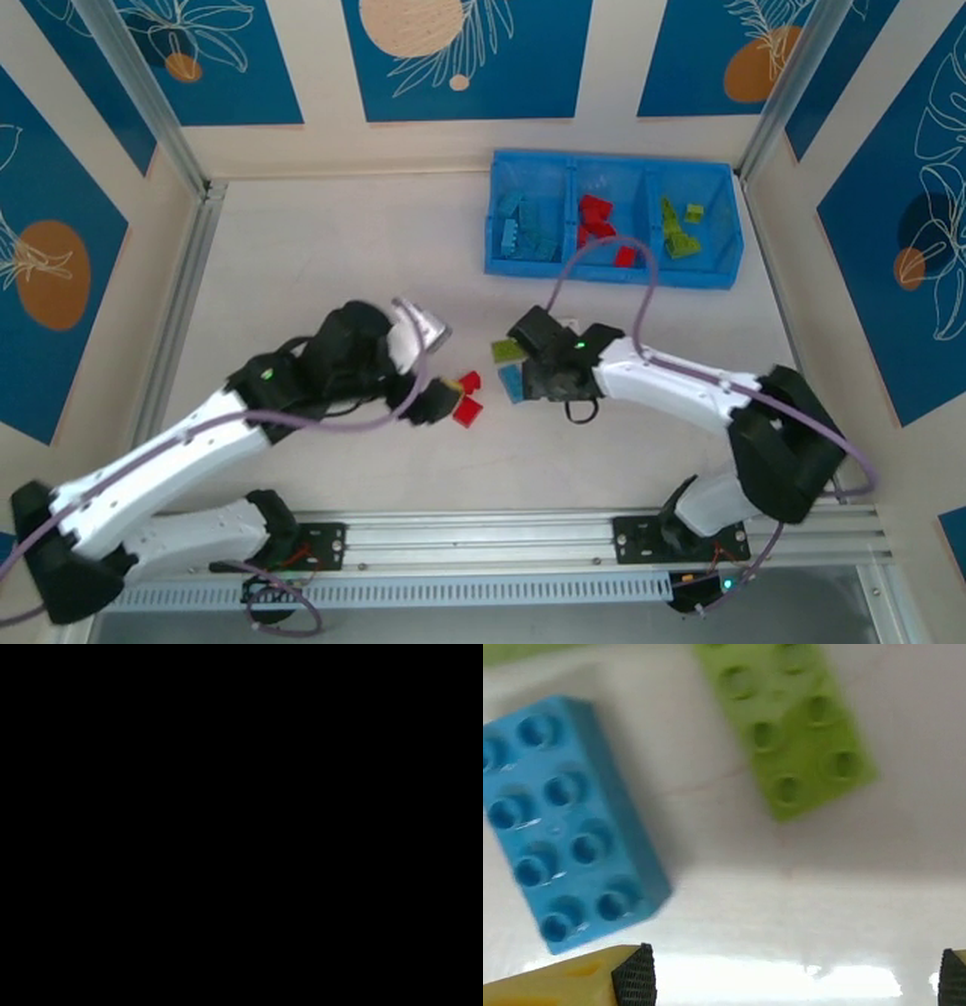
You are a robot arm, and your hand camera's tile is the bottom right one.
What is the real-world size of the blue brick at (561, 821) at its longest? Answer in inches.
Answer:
2.4 in
